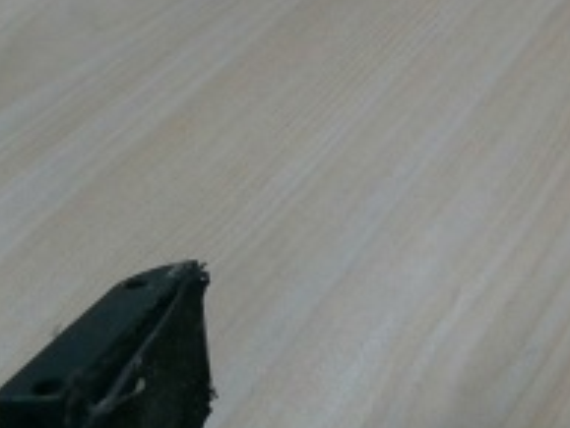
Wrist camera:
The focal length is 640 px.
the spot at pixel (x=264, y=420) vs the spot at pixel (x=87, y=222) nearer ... the spot at pixel (x=264, y=420)
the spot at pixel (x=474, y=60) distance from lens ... 20.9 cm
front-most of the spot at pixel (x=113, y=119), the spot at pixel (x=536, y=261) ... the spot at pixel (x=536, y=261)
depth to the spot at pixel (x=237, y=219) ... 18.1 cm
